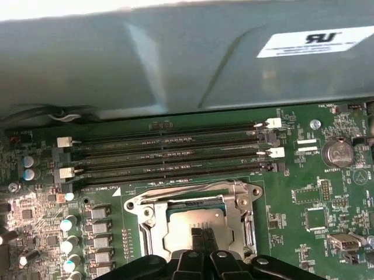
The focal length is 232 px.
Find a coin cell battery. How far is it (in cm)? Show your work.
Pixel: (338, 152)
Edges: (337, 137), (337, 167)
Apparent span = 167 − 137 = 30 px
Physical span ≈ 2.2 cm
Depth = focal length × physical span ÷ apparent span = 232 × 2.2 ÷ 30 = 17.0 cm
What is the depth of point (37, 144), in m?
0.168
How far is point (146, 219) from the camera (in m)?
0.165
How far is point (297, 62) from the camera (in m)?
0.084
